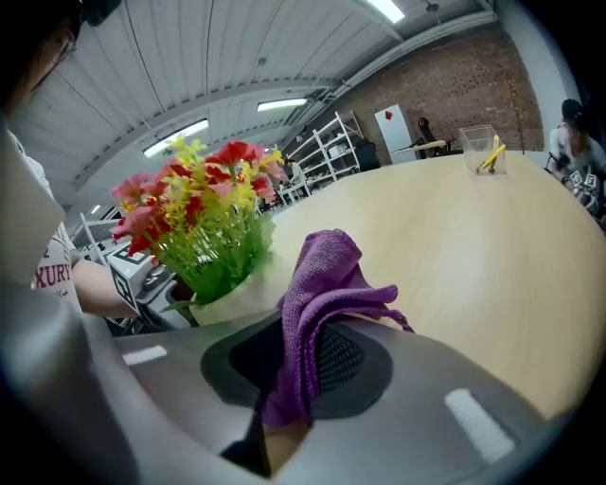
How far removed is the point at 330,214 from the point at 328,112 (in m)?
4.776

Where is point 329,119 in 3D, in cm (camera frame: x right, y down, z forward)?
(88.4, -358.7, 353.5)

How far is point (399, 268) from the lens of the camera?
0.157 meters

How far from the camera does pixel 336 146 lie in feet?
11.035

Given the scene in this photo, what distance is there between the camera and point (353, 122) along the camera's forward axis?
305.1 cm

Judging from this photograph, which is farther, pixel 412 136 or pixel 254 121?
pixel 254 121

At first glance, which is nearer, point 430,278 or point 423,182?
point 430,278

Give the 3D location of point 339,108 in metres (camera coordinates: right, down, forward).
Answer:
(1.101, -3.615, 3.075)

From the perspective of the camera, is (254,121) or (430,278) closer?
(430,278)

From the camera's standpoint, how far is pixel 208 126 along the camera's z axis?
2373 millimetres

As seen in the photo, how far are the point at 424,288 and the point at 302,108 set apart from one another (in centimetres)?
476.6

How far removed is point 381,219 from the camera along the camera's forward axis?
280 mm

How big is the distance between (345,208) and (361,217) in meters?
0.111

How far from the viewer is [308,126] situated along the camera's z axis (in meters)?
4.064

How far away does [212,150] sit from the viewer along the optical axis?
3215mm

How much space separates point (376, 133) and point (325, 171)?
79.83 inches

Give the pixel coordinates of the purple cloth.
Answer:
(324,283)

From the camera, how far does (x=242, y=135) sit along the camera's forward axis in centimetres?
351.7
